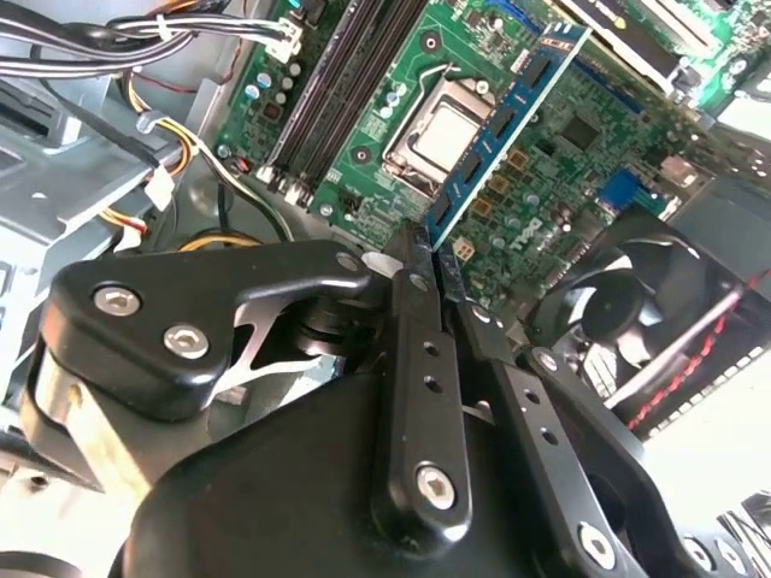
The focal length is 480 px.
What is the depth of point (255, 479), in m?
0.06
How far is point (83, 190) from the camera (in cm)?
19.9
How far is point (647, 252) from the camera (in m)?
0.24
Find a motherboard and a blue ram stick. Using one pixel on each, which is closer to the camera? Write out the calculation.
Motherboard: pixel (357, 123), depth ≈ 28.6 cm
Blue ram stick: pixel (563, 39), depth ≈ 14.6 cm
Depths: 14.6 < 28.6
Closer: blue ram stick
